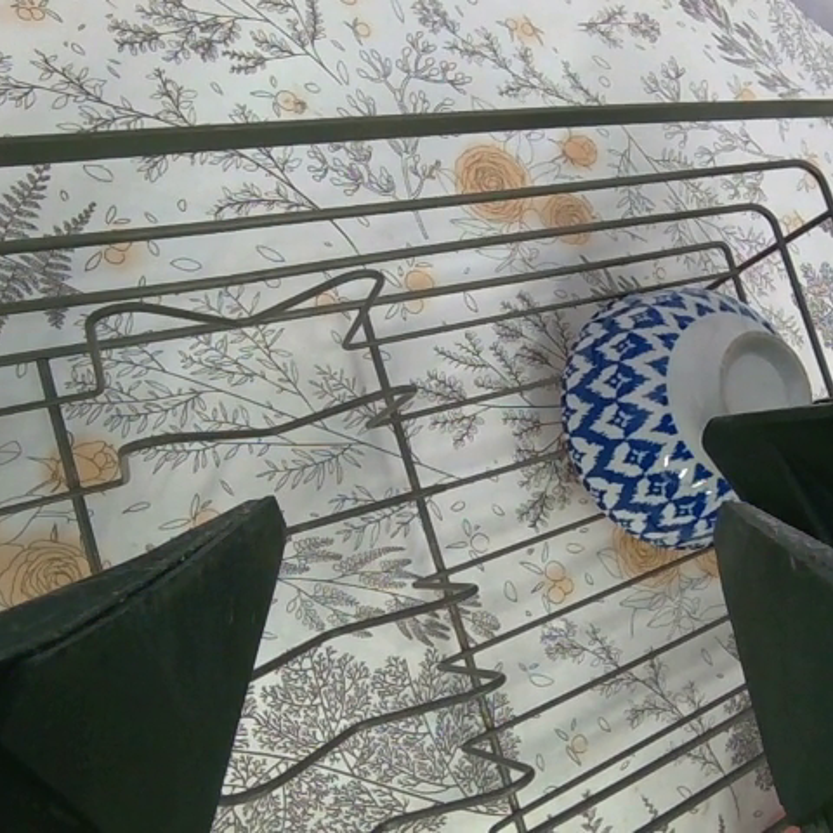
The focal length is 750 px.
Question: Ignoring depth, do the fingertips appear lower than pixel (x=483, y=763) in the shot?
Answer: no

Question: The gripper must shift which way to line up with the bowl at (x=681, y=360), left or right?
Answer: right

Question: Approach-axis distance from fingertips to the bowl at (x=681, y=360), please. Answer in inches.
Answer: 4.7 in

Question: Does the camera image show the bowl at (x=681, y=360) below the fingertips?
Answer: no

